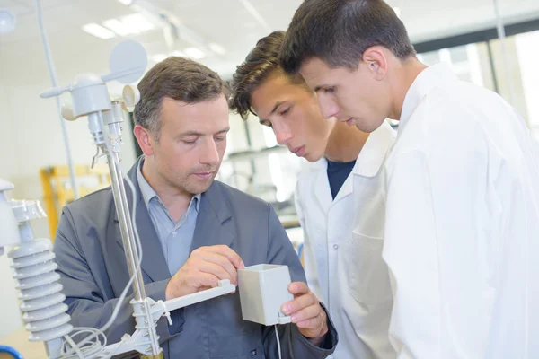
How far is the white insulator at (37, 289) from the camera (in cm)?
63.0
